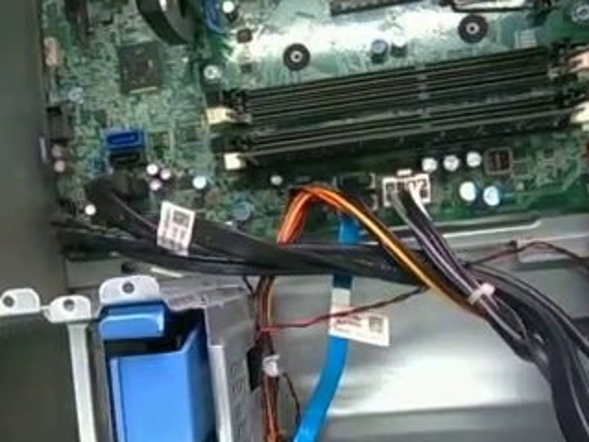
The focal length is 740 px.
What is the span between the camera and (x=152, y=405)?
0.194m

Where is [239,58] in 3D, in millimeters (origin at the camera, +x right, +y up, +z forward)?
(-26, 74, 342)

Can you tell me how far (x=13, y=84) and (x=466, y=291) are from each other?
20.3 cm

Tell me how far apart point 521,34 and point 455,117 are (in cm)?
4.5

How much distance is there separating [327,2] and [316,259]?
12.9 centimetres

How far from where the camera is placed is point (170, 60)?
13.58 inches

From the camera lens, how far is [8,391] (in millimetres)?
272

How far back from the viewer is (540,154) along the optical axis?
12.91 inches

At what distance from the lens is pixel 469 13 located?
0.334 metres

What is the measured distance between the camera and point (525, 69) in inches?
12.81

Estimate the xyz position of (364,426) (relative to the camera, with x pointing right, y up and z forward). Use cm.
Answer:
(3.3, -9.7, 34.6)

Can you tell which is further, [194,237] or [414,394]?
[414,394]

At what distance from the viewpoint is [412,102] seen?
326mm

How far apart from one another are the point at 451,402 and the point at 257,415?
117 mm

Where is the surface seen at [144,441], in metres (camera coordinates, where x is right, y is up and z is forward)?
(-0.041, -0.060, 0.194)

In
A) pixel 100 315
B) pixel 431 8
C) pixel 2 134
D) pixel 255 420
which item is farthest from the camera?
pixel 431 8

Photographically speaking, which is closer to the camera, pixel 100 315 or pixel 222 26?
pixel 100 315

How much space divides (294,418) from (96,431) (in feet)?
0.437

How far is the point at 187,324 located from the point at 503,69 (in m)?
0.188

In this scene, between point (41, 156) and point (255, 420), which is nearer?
point (255, 420)

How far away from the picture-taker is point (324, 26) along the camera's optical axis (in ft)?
1.114

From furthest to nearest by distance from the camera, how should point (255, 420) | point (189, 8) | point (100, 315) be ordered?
point (189, 8) → point (255, 420) → point (100, 315)

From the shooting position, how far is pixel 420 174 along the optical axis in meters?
0.309
